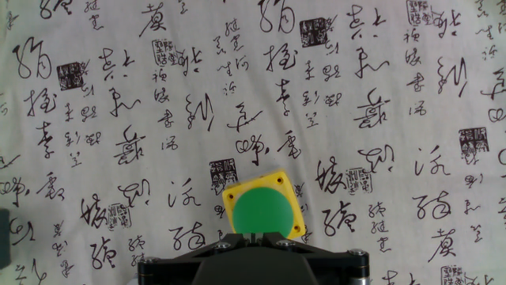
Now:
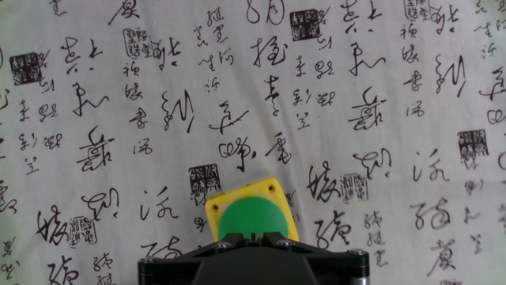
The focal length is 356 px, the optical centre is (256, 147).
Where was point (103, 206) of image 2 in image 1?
[137, 194]
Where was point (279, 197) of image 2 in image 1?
[287, 188]
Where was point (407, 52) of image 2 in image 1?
[410, 55]
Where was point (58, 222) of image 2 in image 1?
[98, 208]
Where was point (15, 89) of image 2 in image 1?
[61, 93]
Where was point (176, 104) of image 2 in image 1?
[198, 105]
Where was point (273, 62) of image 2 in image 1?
[284, 67]
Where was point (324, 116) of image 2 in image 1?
[331, 116]
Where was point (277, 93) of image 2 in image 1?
[288, 95]
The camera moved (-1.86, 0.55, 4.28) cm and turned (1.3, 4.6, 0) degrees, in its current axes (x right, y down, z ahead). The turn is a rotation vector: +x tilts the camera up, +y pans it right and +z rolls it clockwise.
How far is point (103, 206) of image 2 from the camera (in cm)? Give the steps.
Same point in image 1: (137, 194)
Lens distortion: small
Without the rotation = (137, 194) rotated by (-1.3, -4.6, 0) degrees = (104, 204)
Shift in y = 204 - 206 = -2 px, too small to triangulate
Depth by eye: about 37.9 cm
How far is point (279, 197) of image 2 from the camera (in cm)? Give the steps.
Same point in image 1: (287, 188)
Lens distortion: small
Without the rotation = (287, 188) rotated by (-1.3, -4.6, 0) degrees = (258, 196)
Shift in x = 258 - 279 = -21 px
Pixels from centre = 258 - 256 = 2 px
Depth = (focal length * move right - pixels from centre * move ahead) / shift = (356 * (-1.86) - 2 * 4.28) / (-21) = (-662.16 - 8.56) / (-21) = -670.72 / (-21) = 31.9 cm
